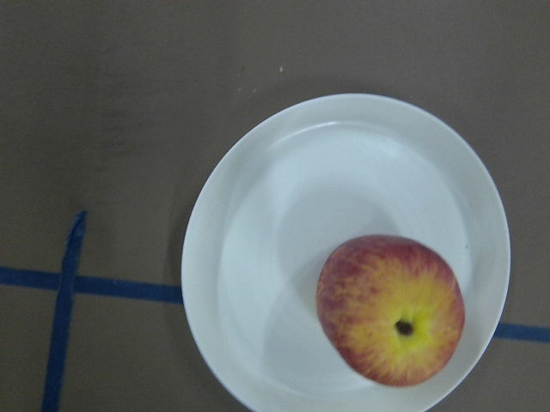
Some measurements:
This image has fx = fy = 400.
<question>From where this photo was taken, how far away is the apple at (390, 310)?</question>
<answer>20.8 centimeters.</answer>
<question>How far is point (534, 80) to point (400, 63)?</question>
<answer>9.0 centimeters.</answer>
<question>Can you tell how far the plate at (284, 258) is from the camera?</question>
<answer>23.1 centimeters.</answer>
<question>Tell me the distance from the viewpoint to point (534, 80).</question>
<answer>25.1 centimeters.</answer>
<question>Distance of point (95, 35) from the lens?</question>
<answer>21.8 centimeters.</answer>
<question>Measure the apple at (390, 310) to point (510, 219), straight line.</question>
<answer>10.6 centimeters.</answer>
<question>Which has the larger depth value, point (3, 354) or point (483, 15)?</question>
<answer>Point (483, 15).</answer>
